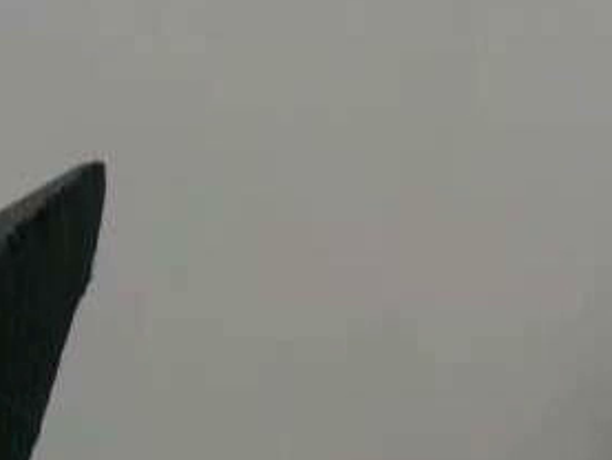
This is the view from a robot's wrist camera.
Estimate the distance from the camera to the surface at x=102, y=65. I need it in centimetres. 44.6
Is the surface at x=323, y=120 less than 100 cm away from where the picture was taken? yes
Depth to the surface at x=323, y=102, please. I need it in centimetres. 44.7
